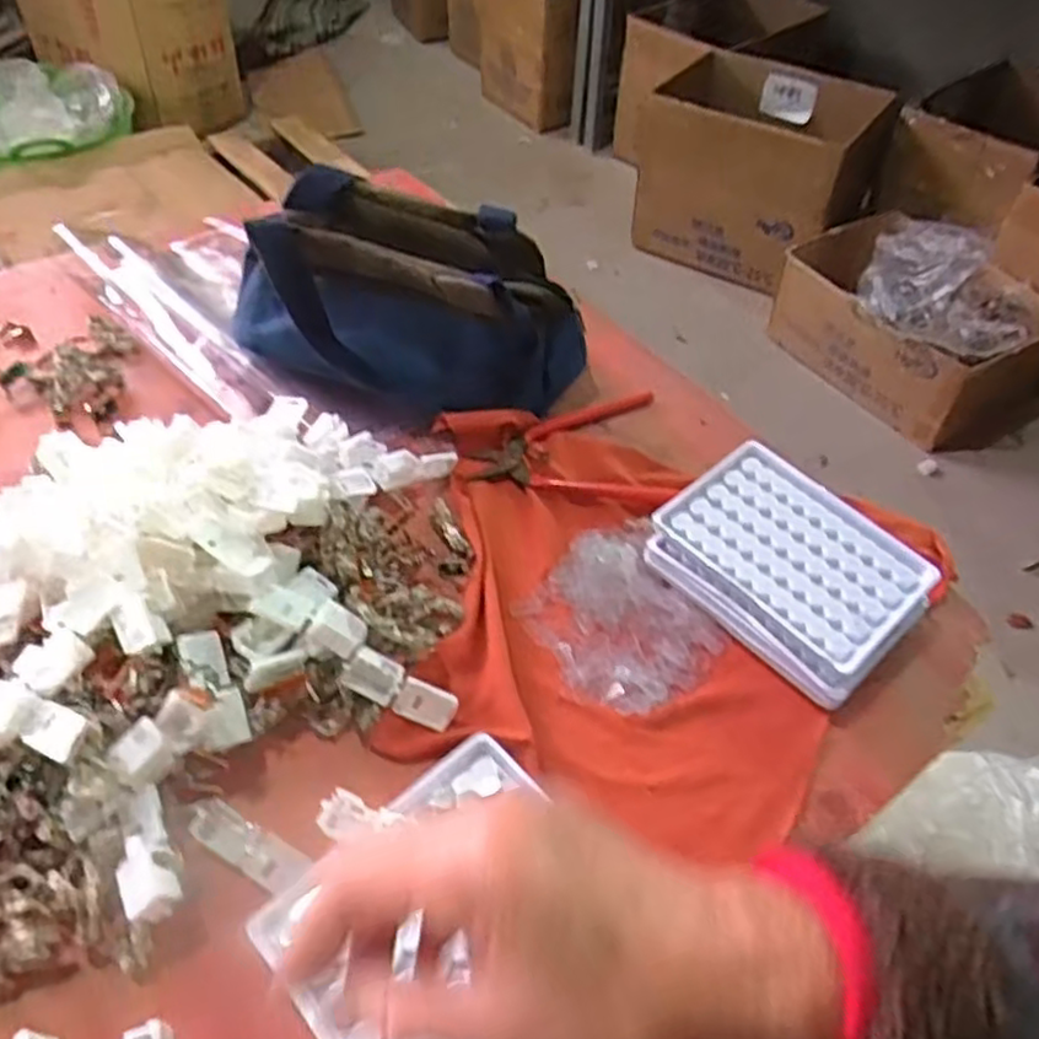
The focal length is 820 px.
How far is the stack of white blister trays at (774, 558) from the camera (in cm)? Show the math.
Edge pixels: (689, 485), (892, 648)
True size ~ 14.6 cm
Apparent size = sqrt((892 - 689)**2 + (648 - 485)**2) = 260 px
Depth = focal length * true size / apparent size = 820 * 14.6 / 260 = 46.0 cm
